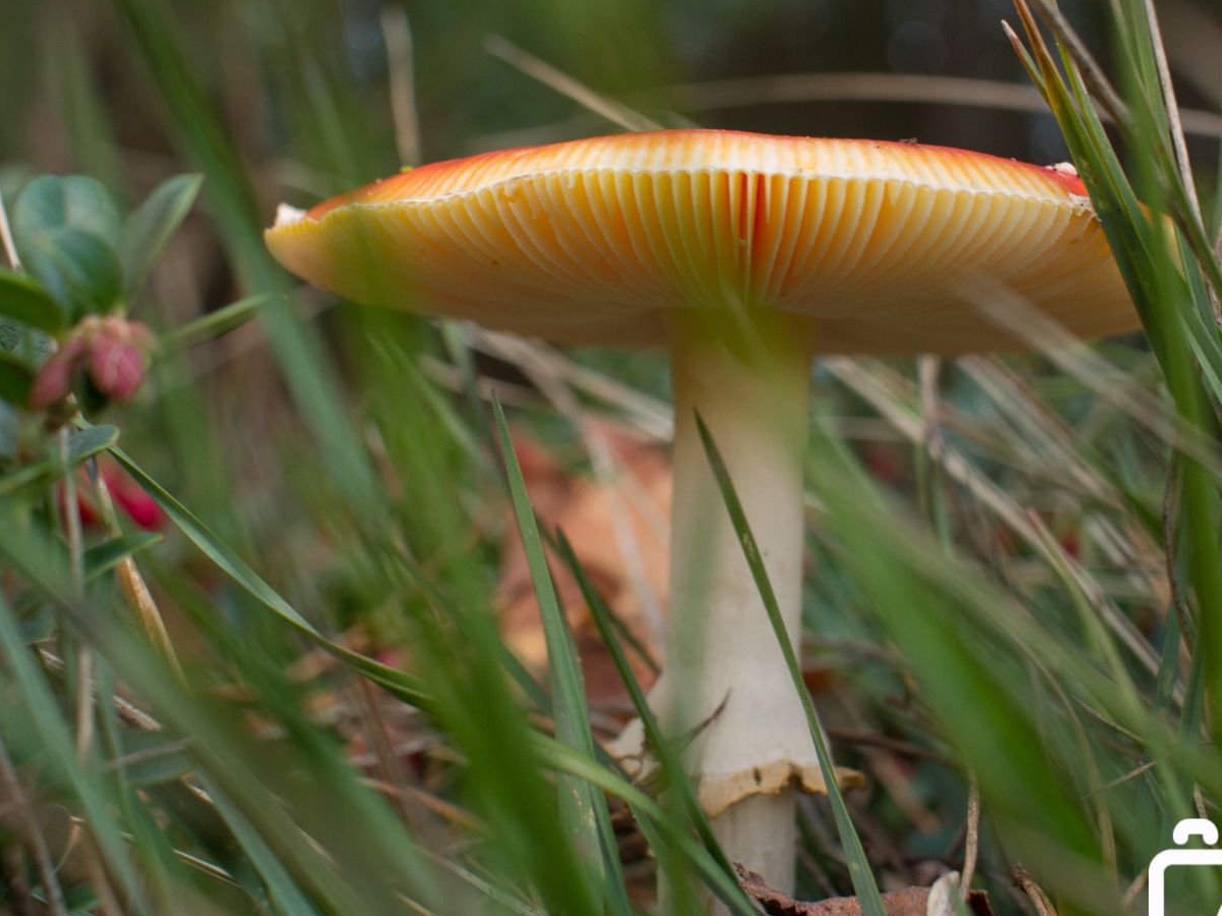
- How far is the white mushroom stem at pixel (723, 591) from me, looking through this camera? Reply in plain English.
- The depth of the white mushroom stem at pixel (723, 591) is 23.0 cm.
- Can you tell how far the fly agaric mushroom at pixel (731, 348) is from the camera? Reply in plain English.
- The z-distance from the camera to the fly agaric mushroom at pixel (731, 348) is 20.6 cm.
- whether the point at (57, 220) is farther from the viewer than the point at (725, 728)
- No
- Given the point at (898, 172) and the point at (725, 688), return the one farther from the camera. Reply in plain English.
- Depth comparison of the point at (898, 172) and the point at (725, 688): the farther is the point at (725, 688).
